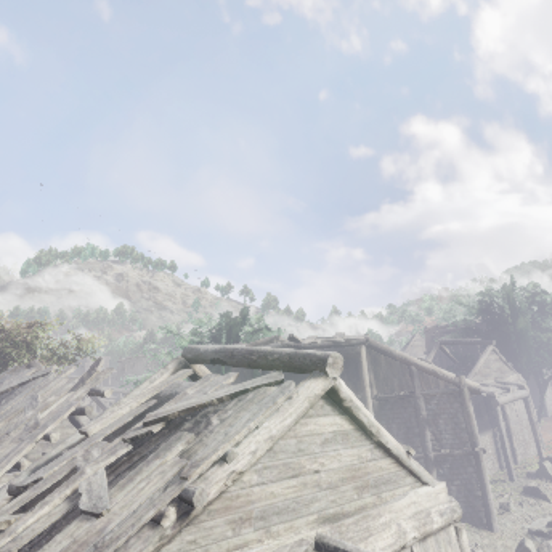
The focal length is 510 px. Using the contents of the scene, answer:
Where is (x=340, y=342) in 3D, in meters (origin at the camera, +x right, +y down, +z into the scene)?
(3.46, 3.24, 26.60)

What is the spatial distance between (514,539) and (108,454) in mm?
22795

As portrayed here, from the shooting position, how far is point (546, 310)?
152 ft

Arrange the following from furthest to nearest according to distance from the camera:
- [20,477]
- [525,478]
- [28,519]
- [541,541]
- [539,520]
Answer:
[525,478] → [539,520] → [541,541] → [20,477] → [28,519]

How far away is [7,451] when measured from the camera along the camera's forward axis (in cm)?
1352

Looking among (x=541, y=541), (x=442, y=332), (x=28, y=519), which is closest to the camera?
(x=28, y=519)

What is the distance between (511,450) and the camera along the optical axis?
37230 millimetres

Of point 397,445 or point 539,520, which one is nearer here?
point 397,445

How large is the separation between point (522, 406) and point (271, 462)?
1460 inches

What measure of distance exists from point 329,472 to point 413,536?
2662 mm

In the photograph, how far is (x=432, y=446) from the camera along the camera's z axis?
27.0 metres

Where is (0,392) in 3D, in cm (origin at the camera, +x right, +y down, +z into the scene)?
(-819, 335, 1752)

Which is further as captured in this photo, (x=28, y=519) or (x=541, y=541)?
(x=541, y=541)

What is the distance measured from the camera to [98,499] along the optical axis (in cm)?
812

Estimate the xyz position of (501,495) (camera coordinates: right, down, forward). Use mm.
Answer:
(12730, 11974, 29671)

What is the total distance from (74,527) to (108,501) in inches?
18.2

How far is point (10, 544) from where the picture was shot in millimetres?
8049

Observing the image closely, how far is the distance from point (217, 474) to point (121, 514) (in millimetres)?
1295

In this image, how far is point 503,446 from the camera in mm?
32928

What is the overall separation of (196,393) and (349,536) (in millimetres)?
3750

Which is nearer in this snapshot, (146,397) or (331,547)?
(331,547)

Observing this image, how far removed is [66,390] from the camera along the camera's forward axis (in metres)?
15.2

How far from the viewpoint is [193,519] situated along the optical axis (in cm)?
778
